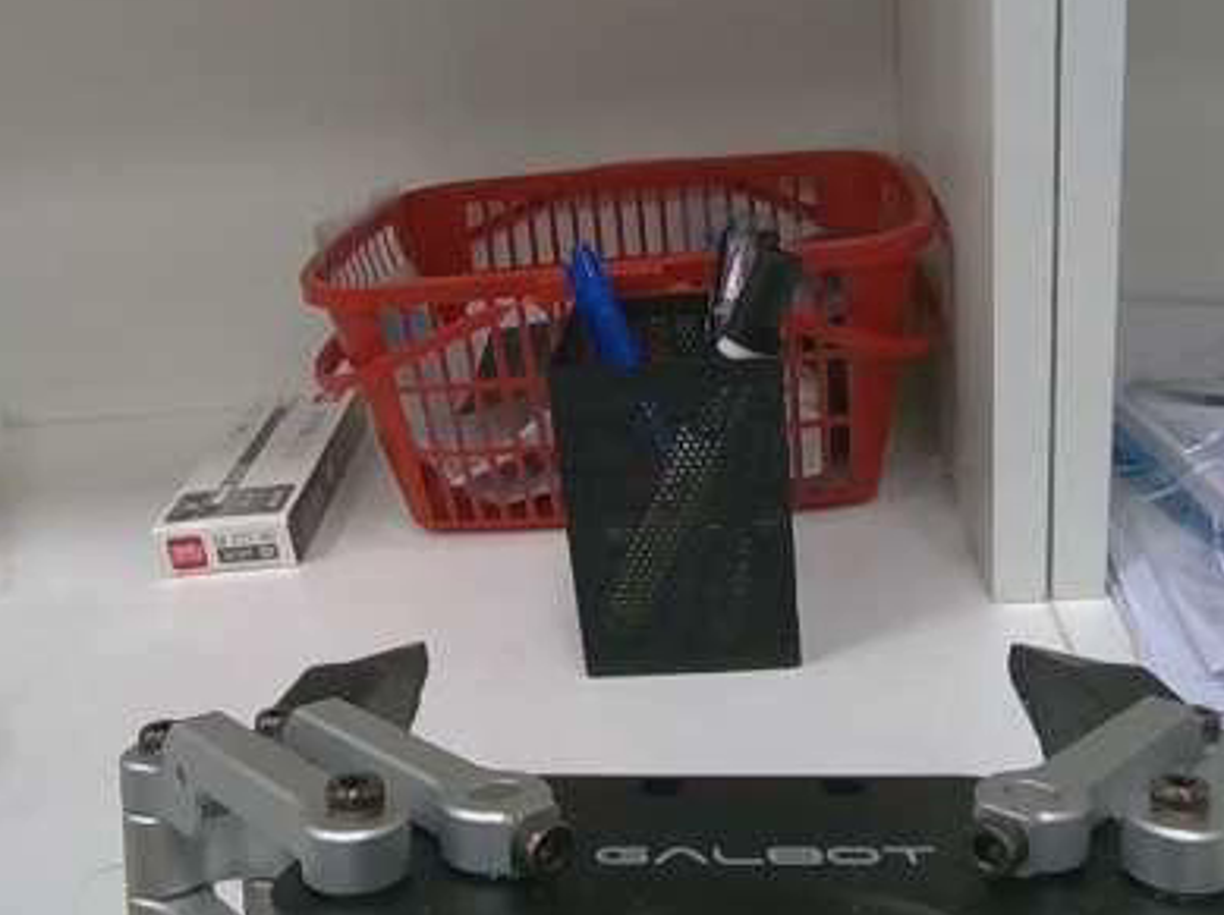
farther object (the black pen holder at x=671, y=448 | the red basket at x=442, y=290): red basket
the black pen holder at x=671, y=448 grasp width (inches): 2.7
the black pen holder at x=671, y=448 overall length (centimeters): 12.8
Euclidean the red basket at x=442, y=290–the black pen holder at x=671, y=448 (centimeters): 12.3
